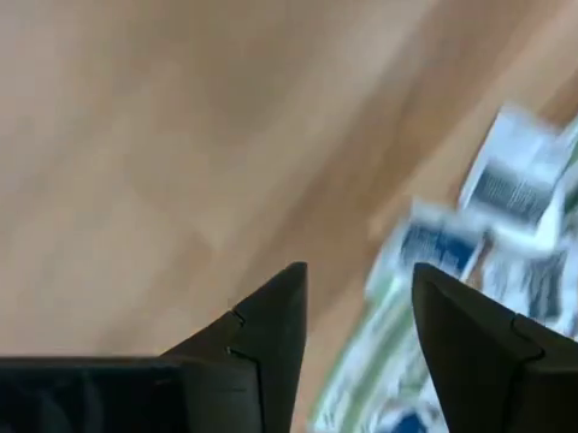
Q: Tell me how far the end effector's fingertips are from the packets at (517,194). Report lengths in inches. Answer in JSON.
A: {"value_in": 4.3}
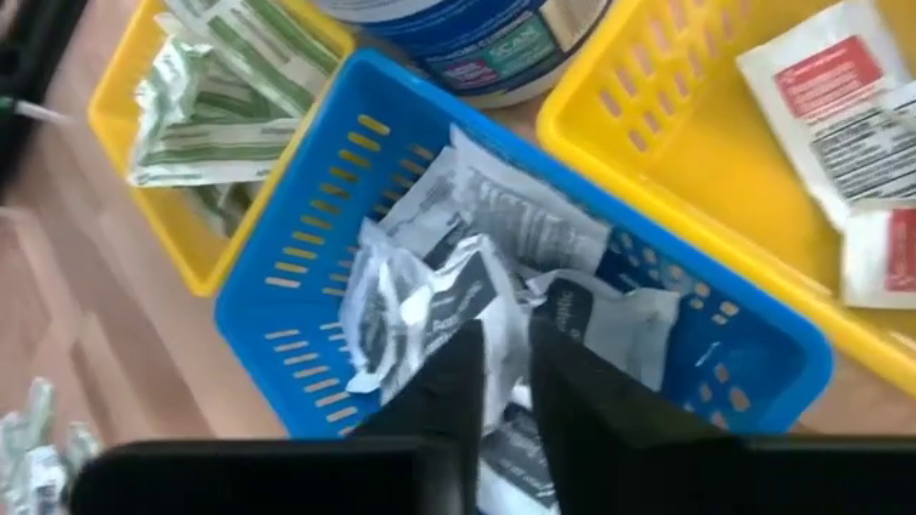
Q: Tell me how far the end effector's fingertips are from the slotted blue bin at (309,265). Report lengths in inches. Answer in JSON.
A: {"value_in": 4.1}
